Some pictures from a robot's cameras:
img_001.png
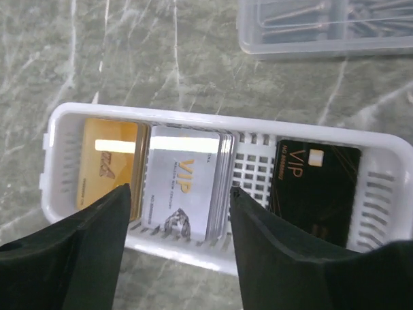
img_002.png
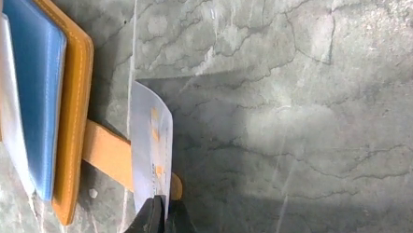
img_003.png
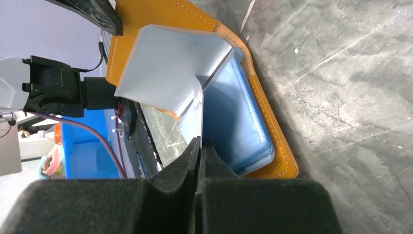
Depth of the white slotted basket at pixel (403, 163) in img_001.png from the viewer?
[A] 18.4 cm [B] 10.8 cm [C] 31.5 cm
A
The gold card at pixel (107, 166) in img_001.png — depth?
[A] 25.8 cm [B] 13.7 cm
A
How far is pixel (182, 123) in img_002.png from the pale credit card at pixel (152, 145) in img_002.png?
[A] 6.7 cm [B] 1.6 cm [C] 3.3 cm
B
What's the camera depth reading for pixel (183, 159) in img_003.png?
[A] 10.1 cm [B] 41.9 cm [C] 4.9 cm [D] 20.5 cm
A
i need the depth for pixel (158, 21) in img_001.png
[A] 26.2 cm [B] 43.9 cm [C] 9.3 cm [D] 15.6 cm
A
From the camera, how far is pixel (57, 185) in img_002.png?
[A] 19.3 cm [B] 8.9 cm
A
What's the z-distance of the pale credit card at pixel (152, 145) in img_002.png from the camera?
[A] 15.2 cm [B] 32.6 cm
A
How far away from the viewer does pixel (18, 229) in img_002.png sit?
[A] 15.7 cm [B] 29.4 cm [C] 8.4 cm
B
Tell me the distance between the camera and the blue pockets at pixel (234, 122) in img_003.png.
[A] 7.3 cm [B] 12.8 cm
B
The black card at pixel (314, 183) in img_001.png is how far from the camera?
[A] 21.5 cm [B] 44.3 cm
A
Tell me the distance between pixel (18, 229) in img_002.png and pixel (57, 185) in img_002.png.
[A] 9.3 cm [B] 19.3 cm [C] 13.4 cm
C
